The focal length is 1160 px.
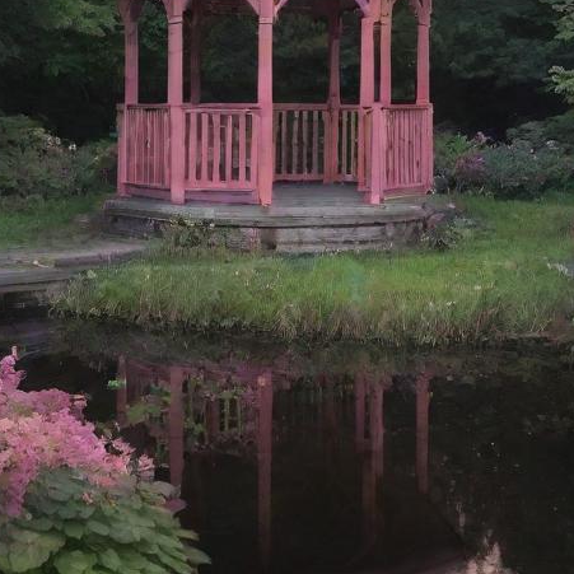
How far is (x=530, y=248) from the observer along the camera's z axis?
10932 millimetres

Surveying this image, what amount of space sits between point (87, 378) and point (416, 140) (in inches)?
244

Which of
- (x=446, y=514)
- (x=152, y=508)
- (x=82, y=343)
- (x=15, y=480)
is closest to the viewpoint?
(x=15, y=480)

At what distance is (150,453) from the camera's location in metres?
6.13

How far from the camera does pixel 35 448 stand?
3.83 meters

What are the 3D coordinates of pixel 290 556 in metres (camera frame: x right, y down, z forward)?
(0.01, 1.10, 4.95)

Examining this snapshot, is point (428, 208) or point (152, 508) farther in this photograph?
point (428, 208)

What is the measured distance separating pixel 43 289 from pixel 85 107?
43.7 feet

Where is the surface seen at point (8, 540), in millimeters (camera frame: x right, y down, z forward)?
(-877, 788, 3767)

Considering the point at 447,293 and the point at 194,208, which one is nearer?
the point at 447,293

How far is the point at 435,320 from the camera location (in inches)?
328

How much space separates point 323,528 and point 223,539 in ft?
1.50

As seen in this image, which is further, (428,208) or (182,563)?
(428,208)

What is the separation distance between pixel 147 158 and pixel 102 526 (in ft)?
28.2

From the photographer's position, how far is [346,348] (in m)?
8.29

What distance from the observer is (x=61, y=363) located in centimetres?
776

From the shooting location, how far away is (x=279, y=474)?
593 centimetres

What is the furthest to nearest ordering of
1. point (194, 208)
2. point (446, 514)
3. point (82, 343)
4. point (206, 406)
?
point (194, 208)
point (82, 343)
point (206, 406)
point (446, 514)

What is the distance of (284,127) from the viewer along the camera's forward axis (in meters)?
14.3

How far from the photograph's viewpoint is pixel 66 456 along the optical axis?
4037 millimetres

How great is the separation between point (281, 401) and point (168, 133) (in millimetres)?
5411

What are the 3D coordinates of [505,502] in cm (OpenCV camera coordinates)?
(102, 99, 560)

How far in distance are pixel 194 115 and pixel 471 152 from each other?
642 centimetres
